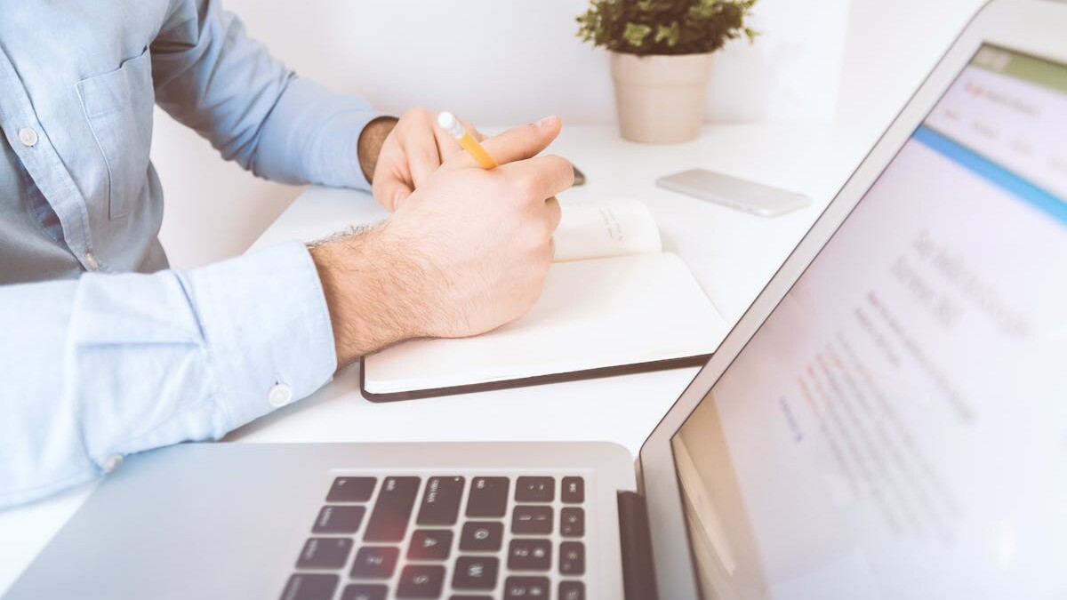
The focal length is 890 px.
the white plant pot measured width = 86 mm
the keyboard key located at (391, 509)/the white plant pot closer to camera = the keyboard key
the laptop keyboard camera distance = 341 mm
